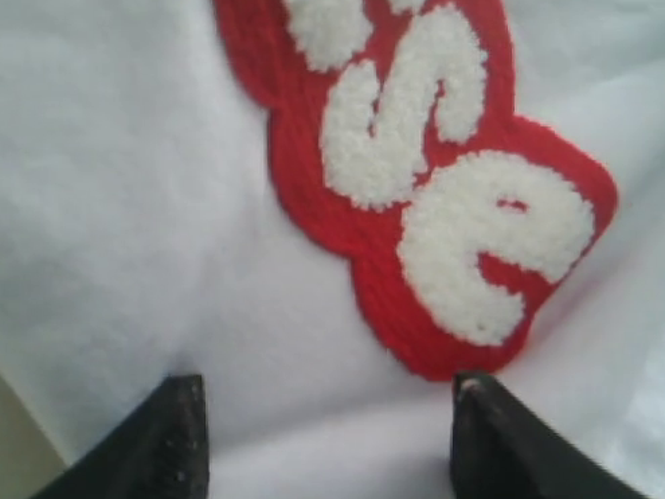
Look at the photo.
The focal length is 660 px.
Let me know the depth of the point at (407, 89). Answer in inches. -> 5.3 inches.
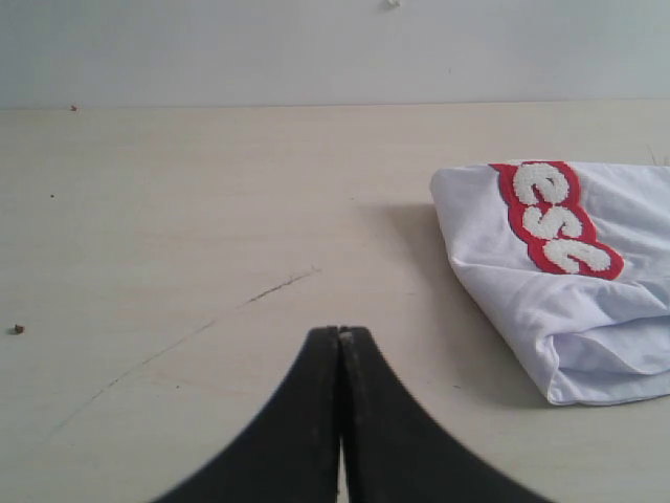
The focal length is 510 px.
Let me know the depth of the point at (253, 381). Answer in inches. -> 12.6 inches.
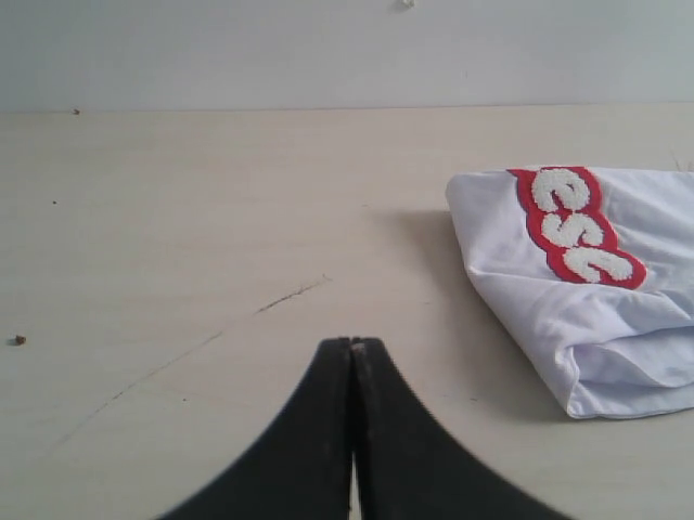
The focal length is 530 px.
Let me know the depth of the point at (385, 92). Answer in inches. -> 26.3 inches.
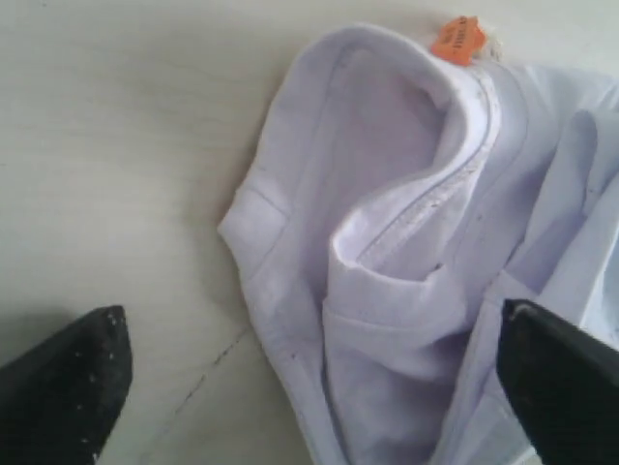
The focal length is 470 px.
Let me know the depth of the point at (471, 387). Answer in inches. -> 6.5 inches.
